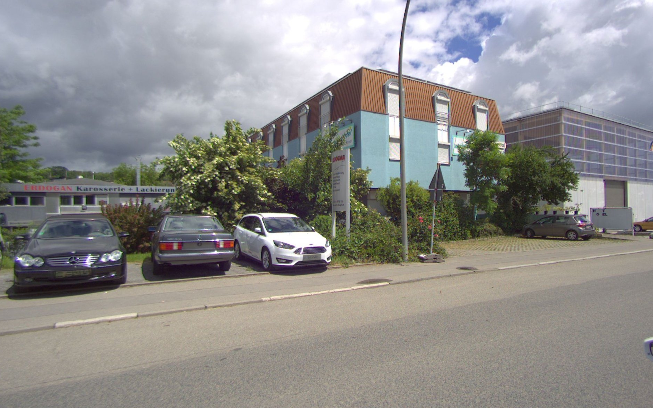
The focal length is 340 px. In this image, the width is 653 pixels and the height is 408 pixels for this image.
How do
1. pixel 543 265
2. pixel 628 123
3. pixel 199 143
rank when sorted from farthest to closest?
pixel 628 123 → pixel 199 143 → pixel 543 265

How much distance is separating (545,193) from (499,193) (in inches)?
125

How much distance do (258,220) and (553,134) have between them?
148 feet

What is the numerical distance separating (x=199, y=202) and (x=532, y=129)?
40.0 m

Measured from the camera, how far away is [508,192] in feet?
80.6

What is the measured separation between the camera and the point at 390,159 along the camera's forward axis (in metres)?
23.4

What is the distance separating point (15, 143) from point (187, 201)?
3115 centimetres

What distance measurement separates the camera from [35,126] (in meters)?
35.7

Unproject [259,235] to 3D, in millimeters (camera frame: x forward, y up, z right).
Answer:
(9141, -810, -1779)

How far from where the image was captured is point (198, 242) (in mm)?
7834

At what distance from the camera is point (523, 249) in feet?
44.1

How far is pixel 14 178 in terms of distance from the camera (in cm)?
3217

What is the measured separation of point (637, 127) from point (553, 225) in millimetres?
37880

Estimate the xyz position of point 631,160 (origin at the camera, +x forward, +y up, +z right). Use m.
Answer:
(44.17, 5.47, 39.53)

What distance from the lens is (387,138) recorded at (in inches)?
917

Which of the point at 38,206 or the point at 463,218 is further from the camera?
the point at 38,206

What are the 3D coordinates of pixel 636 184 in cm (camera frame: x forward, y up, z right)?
(4471, 250, 4056)

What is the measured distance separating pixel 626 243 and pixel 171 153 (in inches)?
825

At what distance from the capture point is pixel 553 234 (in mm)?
22205

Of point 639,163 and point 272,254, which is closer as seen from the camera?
point 272,254

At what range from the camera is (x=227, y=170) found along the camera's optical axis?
13891 mm

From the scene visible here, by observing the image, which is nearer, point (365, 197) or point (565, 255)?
point (565, 255)

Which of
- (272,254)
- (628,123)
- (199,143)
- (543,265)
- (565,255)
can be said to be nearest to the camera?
(272,254)
